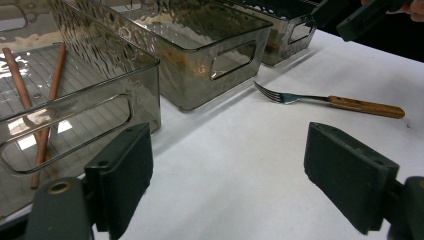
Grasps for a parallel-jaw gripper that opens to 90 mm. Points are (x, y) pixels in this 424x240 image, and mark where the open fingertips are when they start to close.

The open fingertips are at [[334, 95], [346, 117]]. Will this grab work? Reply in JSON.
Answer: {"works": true}

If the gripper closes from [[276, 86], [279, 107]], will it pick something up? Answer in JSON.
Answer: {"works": false, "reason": "slips"}

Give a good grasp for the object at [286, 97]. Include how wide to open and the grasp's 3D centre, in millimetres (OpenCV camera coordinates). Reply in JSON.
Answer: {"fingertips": [[324, 92], [330, 115]], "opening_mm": 54, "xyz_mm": [155, -22, 291]}

